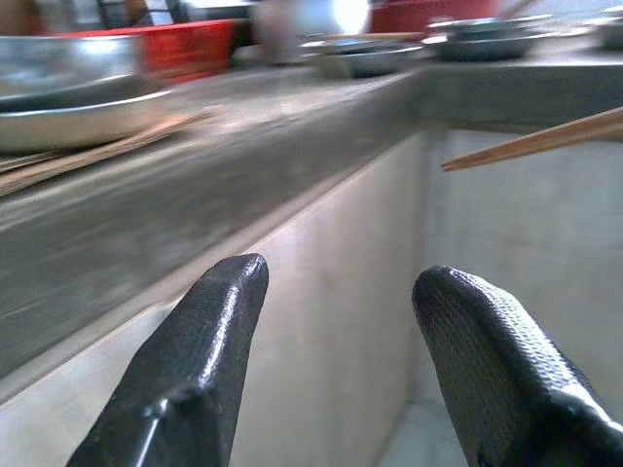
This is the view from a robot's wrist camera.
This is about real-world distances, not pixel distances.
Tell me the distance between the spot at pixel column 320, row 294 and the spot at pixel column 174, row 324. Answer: 41 centimetres
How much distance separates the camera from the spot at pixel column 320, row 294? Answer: 47 centimetres
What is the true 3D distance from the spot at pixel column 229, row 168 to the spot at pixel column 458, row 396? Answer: 26 centimetres
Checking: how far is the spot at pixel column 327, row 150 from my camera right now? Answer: 41 centimetres
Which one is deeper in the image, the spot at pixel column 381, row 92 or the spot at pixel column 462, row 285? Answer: the spot at pixel column 381, row 92
